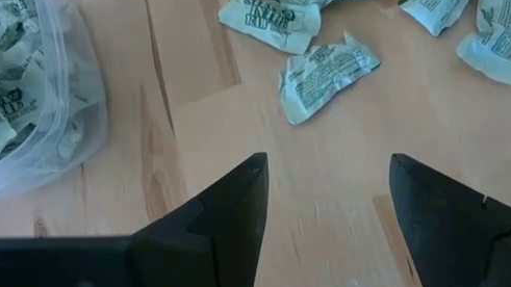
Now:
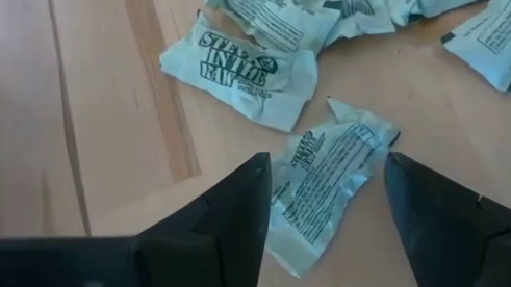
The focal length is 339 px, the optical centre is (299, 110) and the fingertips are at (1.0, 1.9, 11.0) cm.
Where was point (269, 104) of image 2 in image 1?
[290, 39]
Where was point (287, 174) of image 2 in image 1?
[304, 65]
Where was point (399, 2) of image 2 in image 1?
out of view
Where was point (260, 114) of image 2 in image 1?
[285, 45]
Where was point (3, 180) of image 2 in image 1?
[115, 86]
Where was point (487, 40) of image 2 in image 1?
[426, 2]
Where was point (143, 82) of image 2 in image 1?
[205, 29]
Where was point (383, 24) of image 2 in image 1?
out of view
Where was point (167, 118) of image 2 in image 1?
[221, 51]
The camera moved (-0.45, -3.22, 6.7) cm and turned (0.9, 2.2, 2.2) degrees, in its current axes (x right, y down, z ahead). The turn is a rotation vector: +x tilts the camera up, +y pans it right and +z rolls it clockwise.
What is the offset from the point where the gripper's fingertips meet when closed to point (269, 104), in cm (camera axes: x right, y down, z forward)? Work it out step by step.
Match in image 1: (290, 39)
Lens distortion: small
With the camera's turn undone = (290, 39) rotated by (-0.9, -2.2, -2.2) degrees = (274, 45)
Parallax in y = 45 - 104 = -59 px
Pixels from centre = 45 - 110 = -65 px
Depth = (focal length · move down - pixels from centre · move ahead) / parallax = (339 · (-3.22) - (-65) · 6.7) / (-59) = (-1091.58 - (-435.5)) / (-59) = -656.08 / (-59) = 11.1 cm
Right of the camera = (x - centre x) · depth / focal length = (269 - 299) · 11.1 / 339 = -1.0 cm
Down from the camera = (y - centre y) · depth / focal length = (104 - 110) · 11.1 / 339 = -0.2 cm
From the fingertips = (right, down, depth) - fingertips = (-1.0, -0.2, 11.1) - (1.0, 1.9, 11.0) = (-2.0, -2.1, 0.1) cm
Between the fingers? no
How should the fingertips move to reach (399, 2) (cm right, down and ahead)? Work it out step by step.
Match in image 1: out of view, so can't triangulate
Estimated depth ≈ 11.7 cm
Right of the camera = (x - centre x) · depth / focal length = (399 - 299) · 11.7 / 339 = 3.5 cm
Down from the camera = (y - centre y) · depth / focal length = (2 - 110) · 11.7 / 339 = -3.7 cm
From the fingertips = (right, down, depth) - fingertips = (3.5, -3.7, 11.7) - (1.0, 1.9, 11.0) = (2.5, -5.6, 0.7) cm
Between the fingers? no
